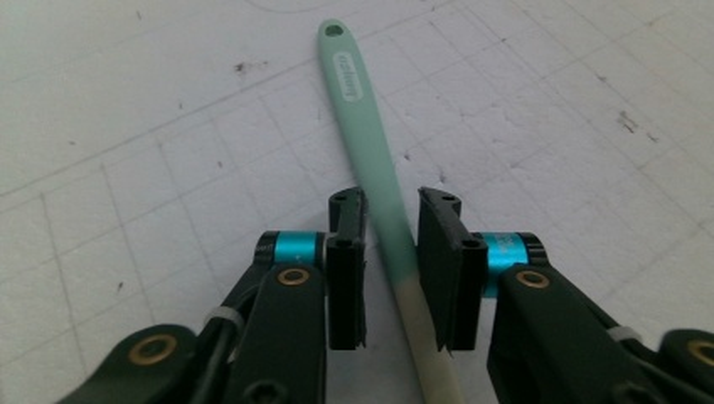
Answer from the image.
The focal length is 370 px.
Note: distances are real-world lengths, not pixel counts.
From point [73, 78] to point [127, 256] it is 8.5cm.
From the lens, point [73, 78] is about 14.6cm away.
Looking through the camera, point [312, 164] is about 12.9cm away.
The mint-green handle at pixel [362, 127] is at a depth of 13.0cm.
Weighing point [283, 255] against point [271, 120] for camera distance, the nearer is point [283, 255].
